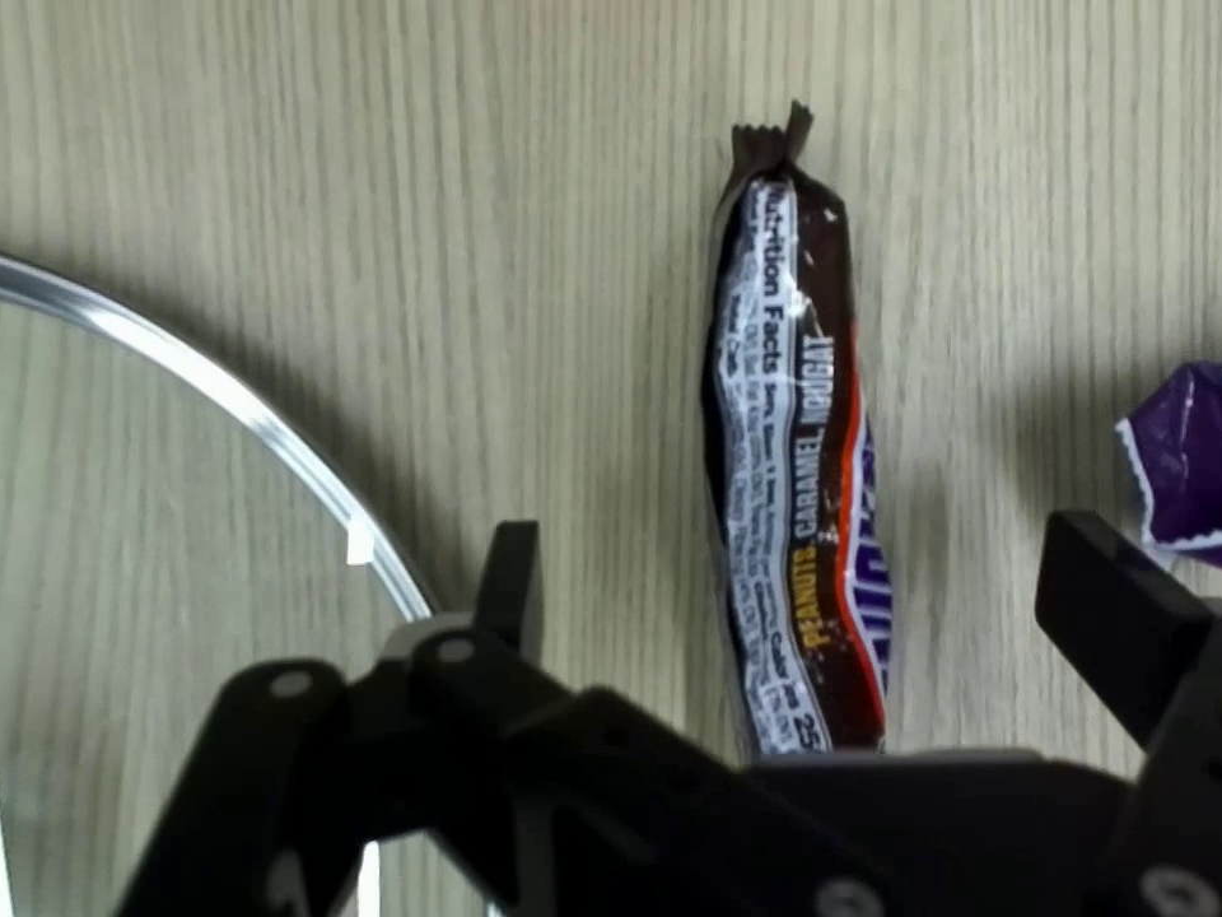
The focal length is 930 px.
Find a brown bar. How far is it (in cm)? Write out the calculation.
Position in the image: (800, 445)
Endpoints: (703, 440), (868, 421)
Size in the image = √((868 - 703)² + (440 - 421)²) = 166 px
Real size ≈ 3.1 cm
Depth = focal length × real size / size in the image = 930 × 3.1 / 166 = 17.4 cm
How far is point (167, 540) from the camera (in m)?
0.192
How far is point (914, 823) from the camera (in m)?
0.085
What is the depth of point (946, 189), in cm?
18.6
